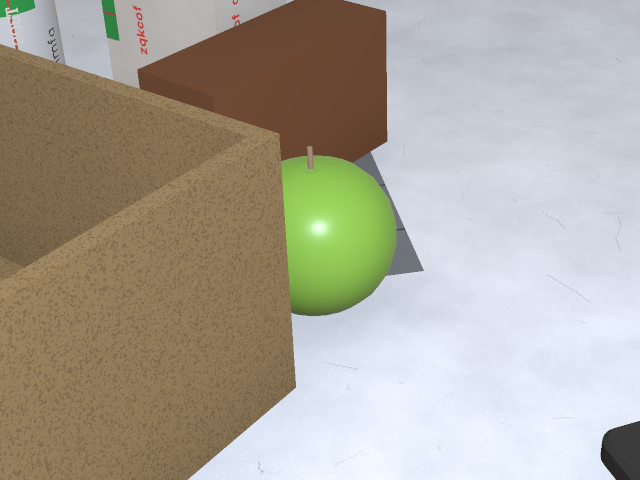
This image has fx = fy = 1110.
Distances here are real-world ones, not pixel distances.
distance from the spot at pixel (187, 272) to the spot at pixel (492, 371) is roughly 15.5 cm
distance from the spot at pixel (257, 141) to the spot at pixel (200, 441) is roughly 11.8 cm
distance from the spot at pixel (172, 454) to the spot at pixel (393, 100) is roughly 35.3 cm
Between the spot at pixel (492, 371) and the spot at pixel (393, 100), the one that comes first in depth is the spot at pixel (492, 371).
